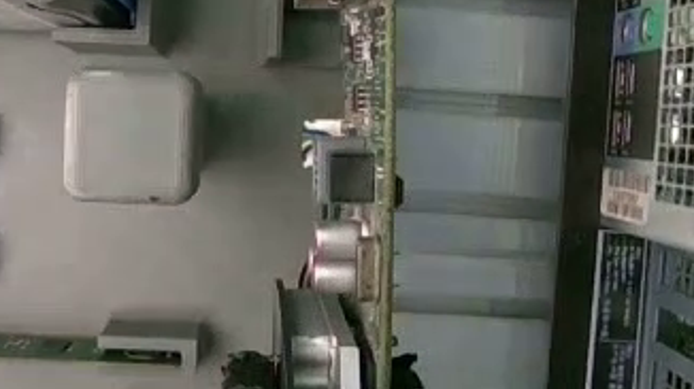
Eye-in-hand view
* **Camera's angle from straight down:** 8 degrees
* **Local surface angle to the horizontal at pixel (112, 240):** 1 degree
